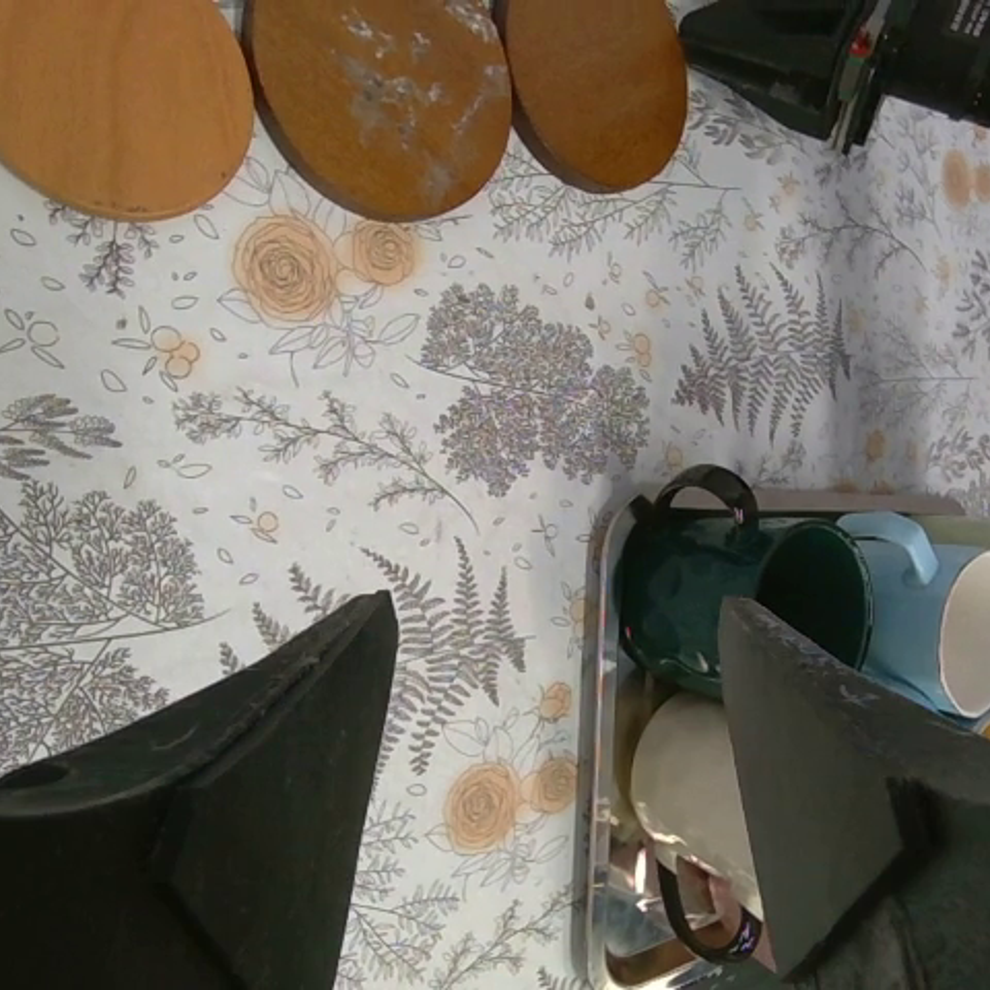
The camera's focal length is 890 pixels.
Determine whether the gripper is lined up with the orange coaster at [595, 50] to a tolerance of 2 cm. Format: JSON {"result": false}
How far are the gripper fingertips from the dark green cup? Answer in centimeters. Format: JSON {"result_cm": 25.9}
Please estimate how far the brown coaster at [102, 83] lies ahead of the gripper tips along its pointing axis. Answer in centimeters. Format: JSON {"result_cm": 19.7}
